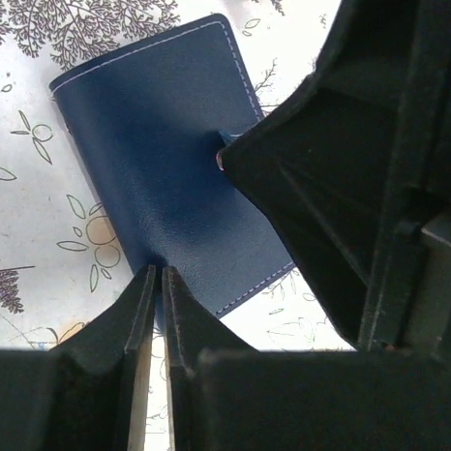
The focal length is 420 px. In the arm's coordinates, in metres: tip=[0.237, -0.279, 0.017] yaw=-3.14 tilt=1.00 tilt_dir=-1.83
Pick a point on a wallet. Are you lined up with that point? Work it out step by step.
Wallet: pixel (153, 102)
Going straight down, the gripper lands at: (159, 275)
Offset right in the image ≈ -0.005 m
Offset up in the image ≈ 0.061 m
Image right, in the arm's axes = (cos(yaw), sin(yaw)) = (cos(-3.14), sin(-3.14)) = (-1.000, -0.002)
Image up, in the arm's axes = (-sin(yaw), cos(yaw)) = (0.002, -1.000)
Move = offset right · image right + offset up · image up = -0.005 · (-1.000, -0.002) + 0.061 · (0.002, -1.000) = (0.005, -0.061) m
Goal = tip + move = (0.237, -0.279) + (0.005, -0.061) = (0.242, -0.340) m
Length of the move = √(0.005² + (-0.061)²) = 0.061 m
Lined up (within 0.02 m)? 0.061 ≥ 0.02, so no
